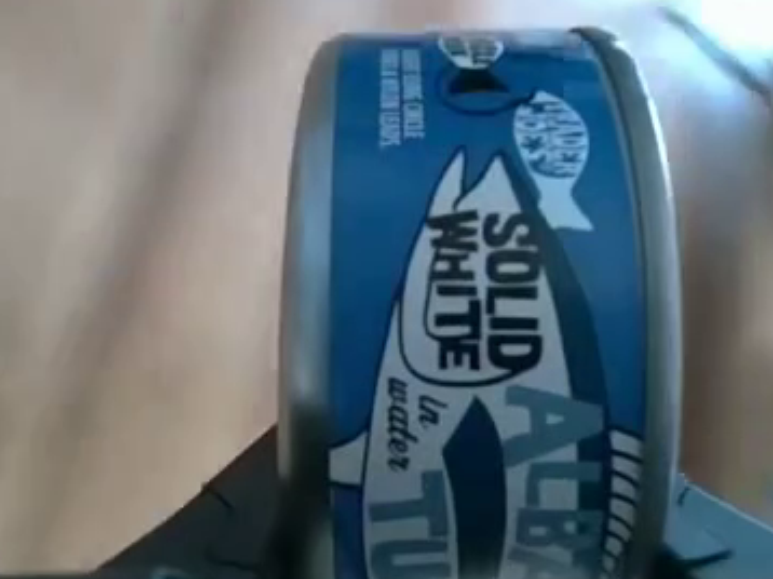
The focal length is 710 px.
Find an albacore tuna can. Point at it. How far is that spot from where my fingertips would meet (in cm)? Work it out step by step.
Where the fingertips would meet: at (439, 431), depth ≈ 10.9 cm
Albacore tuna can: at (478, 348), depth ≈ 6.3 cm
Ahead = object depth − fingertip depth = 6.3 − 10.9 = -4.6 cm
Right of the fingertips ≈ -0.1 cm
Down from the fingertips ≈ -1.5 cm
Straight-line distance = √(ahead² + right² + down²) = √((-4.6)² + (-0.1)² + (-1.5)²) = 4.8 cm
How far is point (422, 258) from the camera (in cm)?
6.5
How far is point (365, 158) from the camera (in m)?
0.068
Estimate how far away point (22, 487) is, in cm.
13.5
